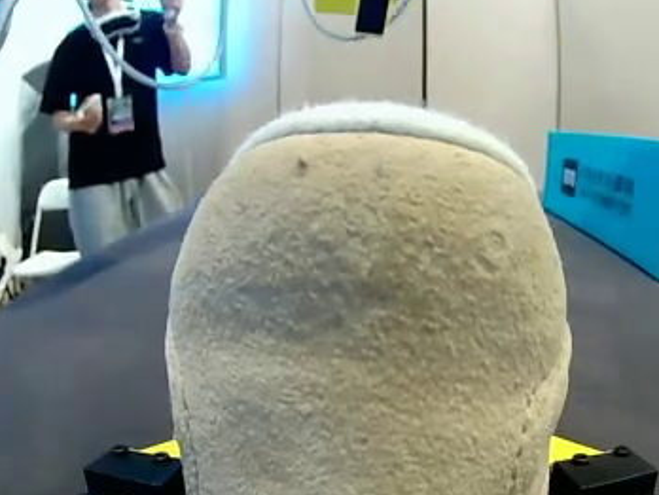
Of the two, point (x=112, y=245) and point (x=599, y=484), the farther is point (x=112, y=245).
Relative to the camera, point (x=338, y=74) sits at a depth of 1.73 m.
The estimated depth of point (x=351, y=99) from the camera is 1.72 m.
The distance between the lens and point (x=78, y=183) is 1.14 m.
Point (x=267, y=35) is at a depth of 1.82 m.
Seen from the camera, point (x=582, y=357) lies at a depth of 0.19 m.
